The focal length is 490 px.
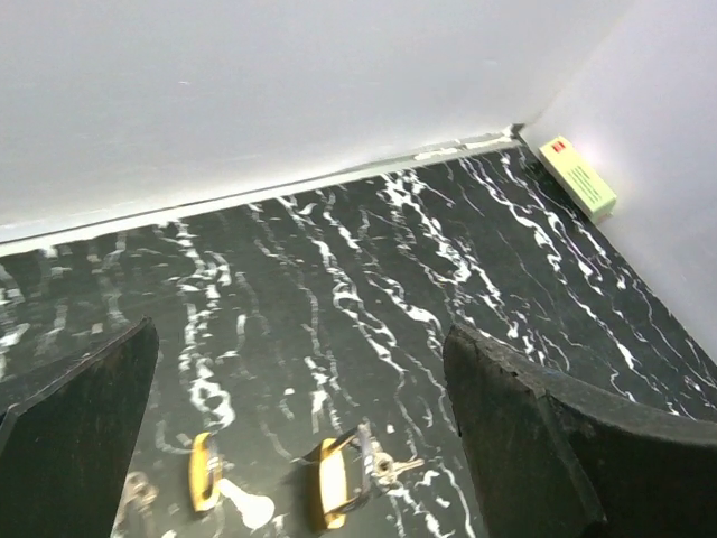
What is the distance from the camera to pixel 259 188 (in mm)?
503

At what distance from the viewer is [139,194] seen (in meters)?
0.434

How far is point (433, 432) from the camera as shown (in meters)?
0.422

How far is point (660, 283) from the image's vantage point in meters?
0.634

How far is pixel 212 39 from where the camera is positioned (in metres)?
0.357

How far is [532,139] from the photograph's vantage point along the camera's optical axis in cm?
75.3

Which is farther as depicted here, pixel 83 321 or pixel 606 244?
pixel 606 244

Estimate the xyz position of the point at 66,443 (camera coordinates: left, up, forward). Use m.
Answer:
(0.060, -0.036, 0.092)

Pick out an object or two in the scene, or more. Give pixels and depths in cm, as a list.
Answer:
- smaller padlock (201, 472): 31.8 cm
- yellow-green box (577, 175): 65.6 cm
- largest padlock (332, 483): 32.6 cm

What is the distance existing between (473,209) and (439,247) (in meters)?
0.088

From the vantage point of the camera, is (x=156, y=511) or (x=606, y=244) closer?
(x=156, y=511)

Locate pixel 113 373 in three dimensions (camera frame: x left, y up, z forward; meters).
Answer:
(0.062, -0.026, 0.116)

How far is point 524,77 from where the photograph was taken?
2.084ft

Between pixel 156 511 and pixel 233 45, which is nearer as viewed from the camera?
pixel 156 511

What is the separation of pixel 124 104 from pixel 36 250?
5.81 inches

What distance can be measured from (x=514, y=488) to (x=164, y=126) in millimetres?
389

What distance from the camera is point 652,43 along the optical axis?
597 millimetres

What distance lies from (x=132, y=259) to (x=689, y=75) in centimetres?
62.2
